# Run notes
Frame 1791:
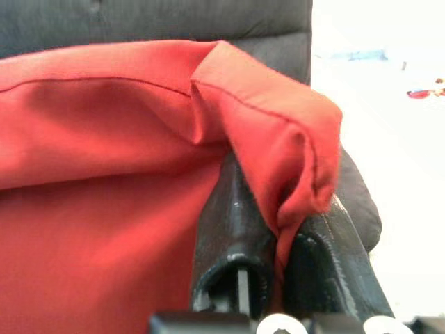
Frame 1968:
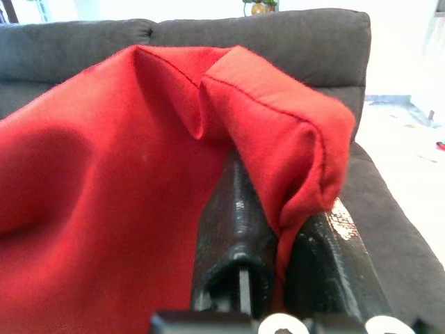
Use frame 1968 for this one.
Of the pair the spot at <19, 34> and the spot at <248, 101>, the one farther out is the spot at <19, 34>.
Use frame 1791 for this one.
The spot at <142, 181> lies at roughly 3.5 inches from the camera.
